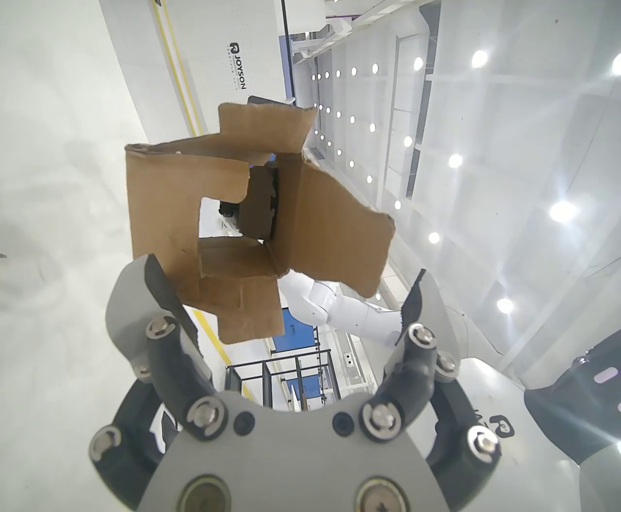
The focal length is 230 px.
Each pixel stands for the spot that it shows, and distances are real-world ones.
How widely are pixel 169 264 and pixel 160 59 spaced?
2.66 m

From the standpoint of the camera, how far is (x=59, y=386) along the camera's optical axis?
19.8 cm

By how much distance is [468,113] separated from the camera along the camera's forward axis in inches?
144.83

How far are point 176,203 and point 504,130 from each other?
486.4cm

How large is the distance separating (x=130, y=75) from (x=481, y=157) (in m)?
4.73

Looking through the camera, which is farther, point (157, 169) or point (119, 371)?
point (119, 371)

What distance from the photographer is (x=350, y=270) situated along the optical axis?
0.11m

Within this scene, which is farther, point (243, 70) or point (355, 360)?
point (355, 360)

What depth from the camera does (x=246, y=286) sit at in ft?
0.46

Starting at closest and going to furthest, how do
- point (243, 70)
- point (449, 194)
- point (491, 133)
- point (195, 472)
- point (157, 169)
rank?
point (195, 472) < point (157, 169) < point (243, 70) < point (491, 133) < point (449, 194)

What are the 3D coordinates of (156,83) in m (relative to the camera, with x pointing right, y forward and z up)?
(-1.110, 1.747, 1.408)

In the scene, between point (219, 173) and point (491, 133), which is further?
point (491, 133)

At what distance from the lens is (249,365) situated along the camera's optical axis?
2784mm

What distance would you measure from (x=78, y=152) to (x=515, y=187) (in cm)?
475.7

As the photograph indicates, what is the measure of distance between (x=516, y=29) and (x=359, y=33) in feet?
13.09

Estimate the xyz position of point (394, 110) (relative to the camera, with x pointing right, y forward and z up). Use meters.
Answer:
(2.235, 5.149, 3.410)

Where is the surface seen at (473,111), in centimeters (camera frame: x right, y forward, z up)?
(291.0, 361.0, 245.7)

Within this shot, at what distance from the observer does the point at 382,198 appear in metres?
6.15

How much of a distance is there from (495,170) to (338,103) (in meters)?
5.08

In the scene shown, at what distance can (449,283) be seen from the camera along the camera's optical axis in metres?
4.74

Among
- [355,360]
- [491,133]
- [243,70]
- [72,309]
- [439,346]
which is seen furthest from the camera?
[355,360]

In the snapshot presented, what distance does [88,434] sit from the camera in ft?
0.70

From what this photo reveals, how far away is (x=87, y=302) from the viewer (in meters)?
0.26
